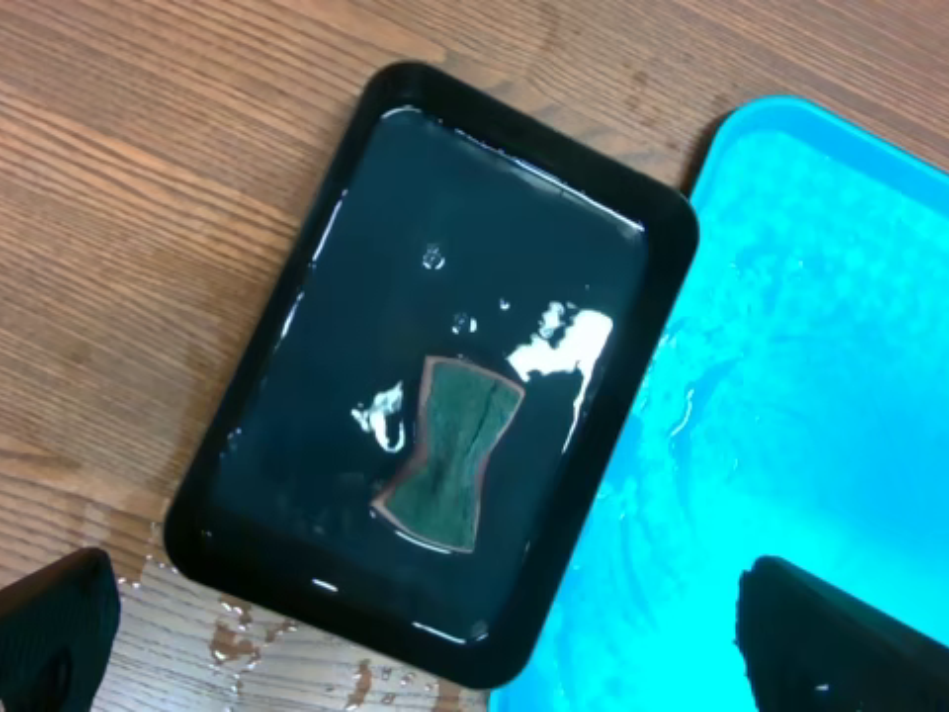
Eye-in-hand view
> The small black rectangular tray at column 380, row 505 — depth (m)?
That's 0.327 m.
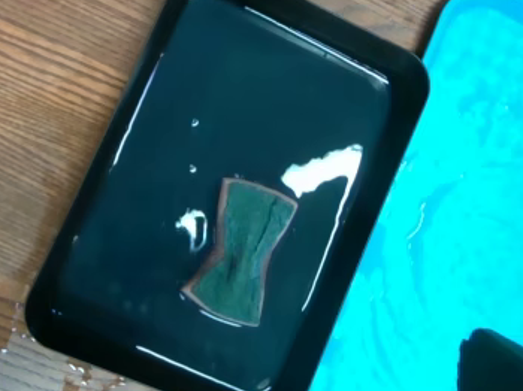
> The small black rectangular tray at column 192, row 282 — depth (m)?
That's 0.327 m.
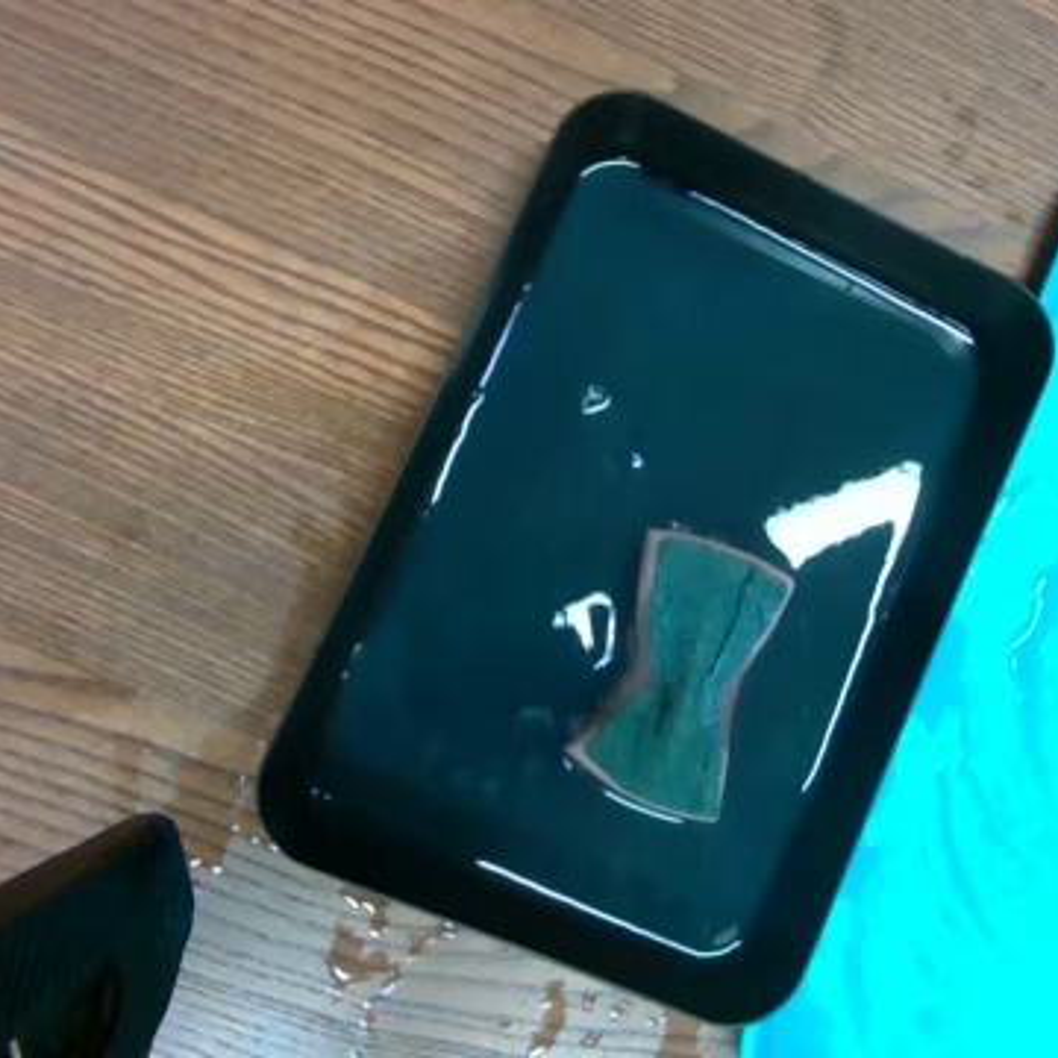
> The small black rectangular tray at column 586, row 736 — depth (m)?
That's 0.327 m.
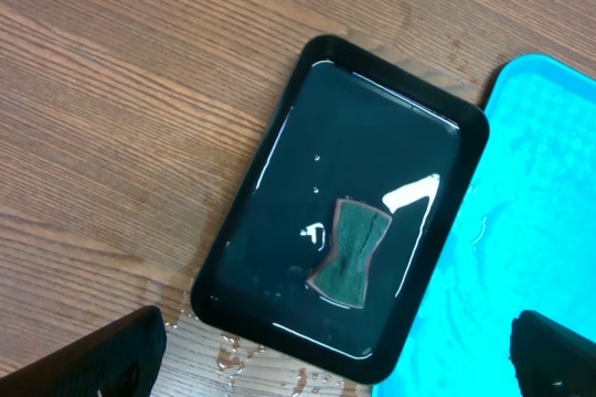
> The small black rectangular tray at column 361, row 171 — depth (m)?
That's 0.352 m.
